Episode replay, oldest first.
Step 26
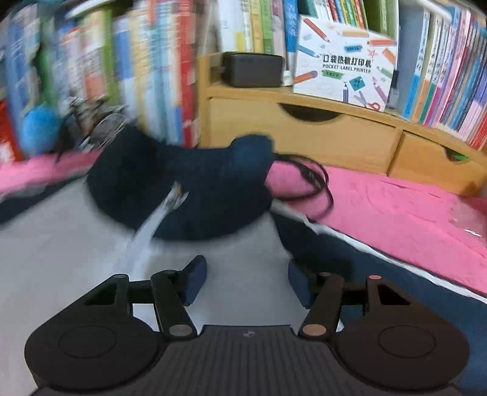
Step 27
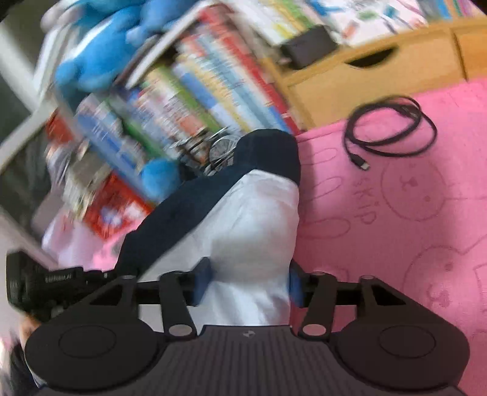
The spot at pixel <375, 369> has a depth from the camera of 3.6 cm.
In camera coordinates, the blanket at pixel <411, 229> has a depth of 12.9 cm.
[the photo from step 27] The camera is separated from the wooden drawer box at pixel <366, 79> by 20.3 cm.
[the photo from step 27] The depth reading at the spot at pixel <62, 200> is 55.3 cm.
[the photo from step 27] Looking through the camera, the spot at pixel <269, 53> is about 22.5 cm away.
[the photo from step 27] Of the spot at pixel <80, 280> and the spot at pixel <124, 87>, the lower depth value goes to the spot at pixel <80, 280>.
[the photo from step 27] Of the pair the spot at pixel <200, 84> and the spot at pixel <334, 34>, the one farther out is the spot at pixel <200, 84>.
